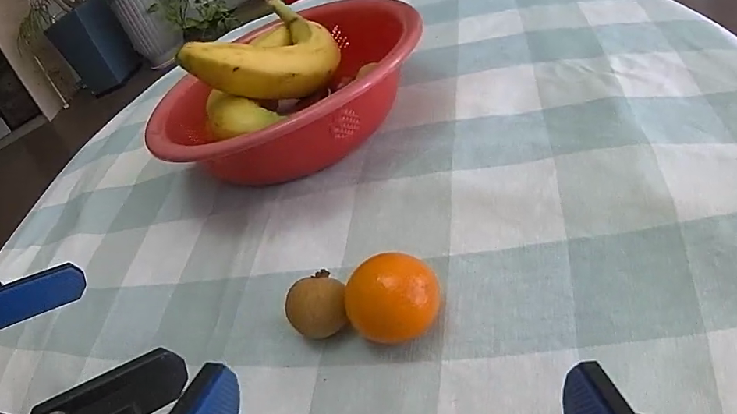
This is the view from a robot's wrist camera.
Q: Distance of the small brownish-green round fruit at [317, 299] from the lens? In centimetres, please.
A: From where the picture was taken, the small brownish-green round fruit at [317, 299] is about 19.4 cm away.
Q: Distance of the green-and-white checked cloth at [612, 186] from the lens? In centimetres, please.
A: From where the picture was taken, the green-and-white checked cloth at [612, 186] is about 21.4 cm away.
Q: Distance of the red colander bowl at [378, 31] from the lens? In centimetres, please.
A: From where the picture was taken, the red colander bowl at [378, 31] is about 31.9 cm away.
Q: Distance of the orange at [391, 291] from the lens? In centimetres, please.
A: From where the picture was taken, the orange at [391, 291] is about 17.8 cm away.
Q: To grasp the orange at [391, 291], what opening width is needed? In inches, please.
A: The orange at [391, 291] is roughly 1.5 in across.
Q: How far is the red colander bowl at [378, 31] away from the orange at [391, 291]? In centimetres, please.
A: The distance of the red colander bowl at [378, 31] from the orange at [391, 291] is about 22.0 cm.
